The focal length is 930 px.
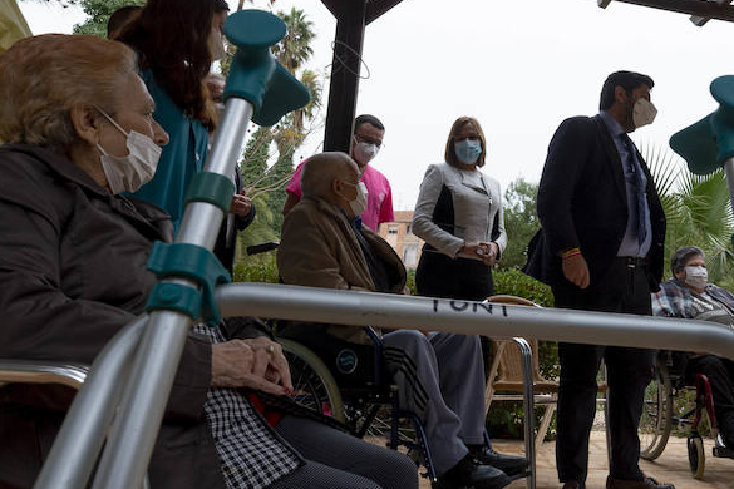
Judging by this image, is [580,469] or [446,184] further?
[446,184]

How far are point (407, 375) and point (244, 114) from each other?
219cm

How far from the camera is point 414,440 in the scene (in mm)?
3658

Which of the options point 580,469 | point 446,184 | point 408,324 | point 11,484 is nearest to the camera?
point 408,324

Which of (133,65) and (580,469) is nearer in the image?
(133,65)

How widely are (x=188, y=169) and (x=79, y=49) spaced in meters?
0.61

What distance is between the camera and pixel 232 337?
1.97m

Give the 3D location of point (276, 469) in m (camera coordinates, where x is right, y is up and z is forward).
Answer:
(-0.13, -0.34, 1.47)

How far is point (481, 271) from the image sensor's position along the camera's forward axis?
4.39 m

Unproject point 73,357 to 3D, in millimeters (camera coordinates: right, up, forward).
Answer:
(-380, -149, 1353)

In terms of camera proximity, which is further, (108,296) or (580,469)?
(580,469)

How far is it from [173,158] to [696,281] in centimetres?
408

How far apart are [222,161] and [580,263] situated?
2760 mm

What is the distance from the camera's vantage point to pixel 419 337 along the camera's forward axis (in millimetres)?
3328

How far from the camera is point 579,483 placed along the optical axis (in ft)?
12.1

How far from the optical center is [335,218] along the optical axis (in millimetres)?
3563

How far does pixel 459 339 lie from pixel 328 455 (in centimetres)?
198

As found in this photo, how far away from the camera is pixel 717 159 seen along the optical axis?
114cm

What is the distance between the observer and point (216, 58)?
2.29 metres

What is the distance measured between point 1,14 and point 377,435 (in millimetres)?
3110

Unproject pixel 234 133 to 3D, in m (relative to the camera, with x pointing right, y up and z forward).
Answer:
(-0.14, 0.12, 1.07)

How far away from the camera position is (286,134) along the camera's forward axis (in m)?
28.8

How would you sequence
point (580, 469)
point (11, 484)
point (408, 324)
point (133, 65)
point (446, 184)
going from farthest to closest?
point (446, 184), point (580, 469), point (133, 65), point (11, 484), point (408, 324)
